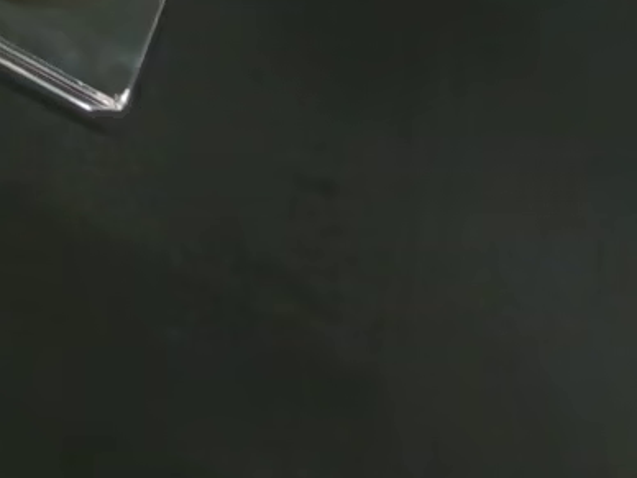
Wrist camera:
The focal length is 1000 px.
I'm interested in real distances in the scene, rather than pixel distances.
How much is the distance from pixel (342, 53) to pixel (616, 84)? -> 0.229 meters
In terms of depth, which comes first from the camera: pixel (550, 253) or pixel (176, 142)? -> Pixel (176, 142)
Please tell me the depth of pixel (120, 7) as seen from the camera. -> 0.462 meters
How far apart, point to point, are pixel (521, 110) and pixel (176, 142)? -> 0.242 meters
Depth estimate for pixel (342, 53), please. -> 0.535 meters
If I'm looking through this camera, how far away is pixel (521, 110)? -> 0.603 meters
